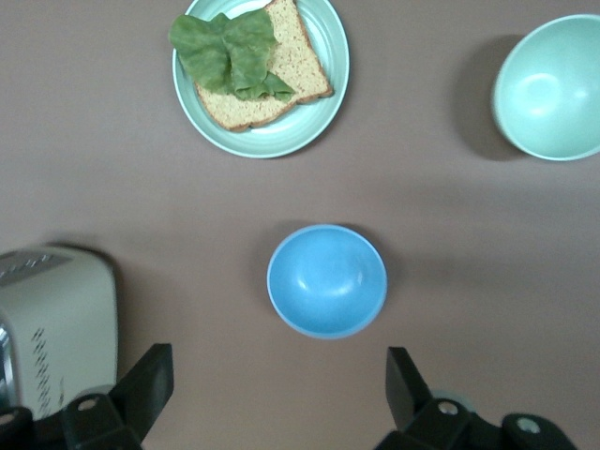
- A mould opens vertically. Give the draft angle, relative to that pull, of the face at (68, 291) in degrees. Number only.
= 1
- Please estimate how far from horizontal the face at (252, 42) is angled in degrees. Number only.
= 21
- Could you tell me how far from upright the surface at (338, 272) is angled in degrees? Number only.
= 84
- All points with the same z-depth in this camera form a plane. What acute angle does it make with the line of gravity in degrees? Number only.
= 78
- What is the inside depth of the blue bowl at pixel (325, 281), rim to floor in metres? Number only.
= 0.04
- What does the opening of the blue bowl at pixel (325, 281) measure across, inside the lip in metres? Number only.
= 0.13
